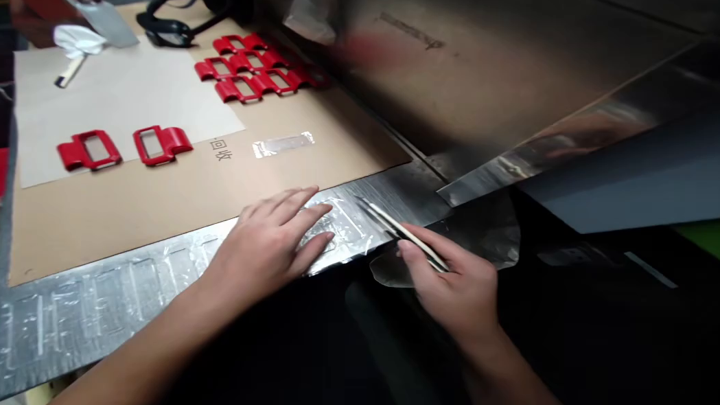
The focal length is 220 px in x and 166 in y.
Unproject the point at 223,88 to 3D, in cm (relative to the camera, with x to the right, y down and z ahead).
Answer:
(-24.7, -27.6, 34.0)

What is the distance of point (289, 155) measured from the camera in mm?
322

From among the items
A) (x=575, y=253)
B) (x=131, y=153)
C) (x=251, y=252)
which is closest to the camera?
(x=251, y=252)

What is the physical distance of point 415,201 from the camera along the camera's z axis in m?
0.33

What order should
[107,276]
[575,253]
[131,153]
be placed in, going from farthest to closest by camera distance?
[575,253] → [131,153] → [107,276]

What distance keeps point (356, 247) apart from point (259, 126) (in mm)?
303

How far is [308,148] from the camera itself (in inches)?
13.25

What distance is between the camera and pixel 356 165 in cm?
33.7

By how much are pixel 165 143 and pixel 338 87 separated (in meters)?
0.33

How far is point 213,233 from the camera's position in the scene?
24.5 cm

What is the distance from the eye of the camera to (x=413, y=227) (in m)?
0.26

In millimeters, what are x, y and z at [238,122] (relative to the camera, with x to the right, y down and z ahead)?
(-209, -183, 333)

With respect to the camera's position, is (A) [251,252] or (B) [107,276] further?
(B) [107,276]

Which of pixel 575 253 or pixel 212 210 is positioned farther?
pixel 575 253

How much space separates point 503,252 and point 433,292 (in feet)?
1.28

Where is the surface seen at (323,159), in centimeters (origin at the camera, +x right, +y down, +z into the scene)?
(-5.8, -8.9, 33.2)

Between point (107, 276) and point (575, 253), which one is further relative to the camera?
point (575, 253)

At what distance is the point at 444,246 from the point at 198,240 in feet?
0.92

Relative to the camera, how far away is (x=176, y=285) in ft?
0.70

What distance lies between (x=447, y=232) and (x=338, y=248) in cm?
49.5

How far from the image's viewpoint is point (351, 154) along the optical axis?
0.35 m

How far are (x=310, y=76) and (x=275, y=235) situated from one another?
425 millimetres

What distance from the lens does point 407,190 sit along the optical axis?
33.9cm
